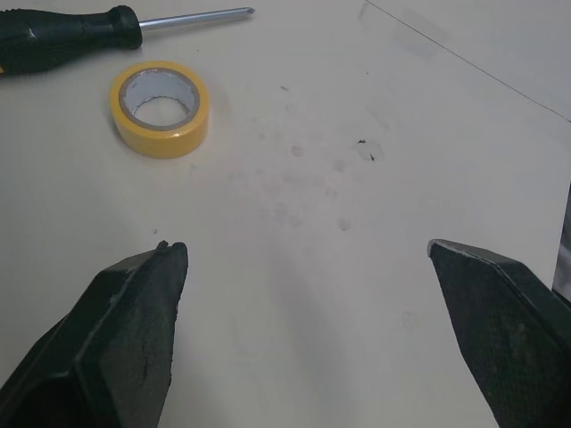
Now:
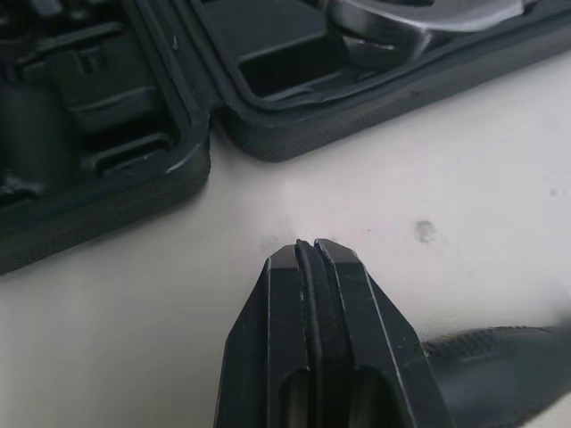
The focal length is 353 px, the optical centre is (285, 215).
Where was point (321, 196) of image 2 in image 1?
out of view
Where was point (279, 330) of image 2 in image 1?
on the gripper
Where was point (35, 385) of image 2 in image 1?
out of view
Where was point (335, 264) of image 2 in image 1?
on the gripper
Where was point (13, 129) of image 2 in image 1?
out of view
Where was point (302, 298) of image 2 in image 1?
on the gripper
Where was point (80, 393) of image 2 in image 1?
out of view
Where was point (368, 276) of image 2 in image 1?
on the gripper
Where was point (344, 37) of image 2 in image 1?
out of view
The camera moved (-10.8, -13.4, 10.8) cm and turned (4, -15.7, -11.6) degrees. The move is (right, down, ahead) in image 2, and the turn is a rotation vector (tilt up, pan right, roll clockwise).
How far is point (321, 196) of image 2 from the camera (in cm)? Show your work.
Same point in image 1: out of view, so can't triangulate
Depth by eye ≈ 12.6 cm
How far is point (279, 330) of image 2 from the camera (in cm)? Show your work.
Same point in image 1: it moves with the camera, so can't triangulate
Depth by eye ≈ 6.1 cm
